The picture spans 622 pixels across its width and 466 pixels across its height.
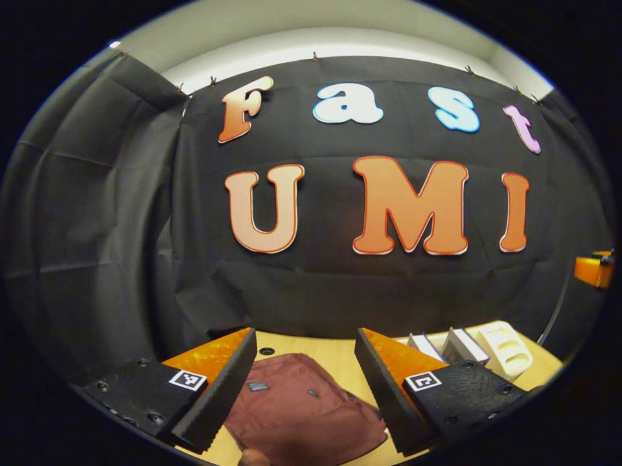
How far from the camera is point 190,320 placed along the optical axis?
0.61 metres

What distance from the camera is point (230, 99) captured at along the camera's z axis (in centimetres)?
72.1

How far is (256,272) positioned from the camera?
0.71 m

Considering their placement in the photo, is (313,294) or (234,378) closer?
(234,378)

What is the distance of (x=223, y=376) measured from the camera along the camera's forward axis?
6.8 centimetres

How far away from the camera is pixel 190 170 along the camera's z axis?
76.8 cm

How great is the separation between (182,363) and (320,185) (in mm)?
616

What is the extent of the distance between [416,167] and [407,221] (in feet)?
0.64

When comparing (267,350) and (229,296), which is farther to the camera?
(229,296)

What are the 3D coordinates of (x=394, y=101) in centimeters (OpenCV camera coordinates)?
(30.8, -54.3, 56.1)

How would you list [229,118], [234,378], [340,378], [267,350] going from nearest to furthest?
[234,378], [340,378], [267,350], [229,118]

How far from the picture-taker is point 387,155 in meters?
0.57

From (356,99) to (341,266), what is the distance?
2.248 ft

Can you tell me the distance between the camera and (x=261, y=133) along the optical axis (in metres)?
0.70

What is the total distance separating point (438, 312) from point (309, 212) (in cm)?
60.4

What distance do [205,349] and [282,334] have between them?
29.60 inches

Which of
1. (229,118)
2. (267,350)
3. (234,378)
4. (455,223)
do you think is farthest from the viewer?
(229,118)

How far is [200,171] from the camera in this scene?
780mm

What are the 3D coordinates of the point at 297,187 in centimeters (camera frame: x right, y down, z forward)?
(-4.2, -16.7, 65.1)

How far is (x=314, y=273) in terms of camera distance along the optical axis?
654 millimetres

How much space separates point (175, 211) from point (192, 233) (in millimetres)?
128

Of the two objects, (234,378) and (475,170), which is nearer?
(234,378)

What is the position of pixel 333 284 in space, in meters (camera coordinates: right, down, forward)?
(0.073, 0.188, 0.645)
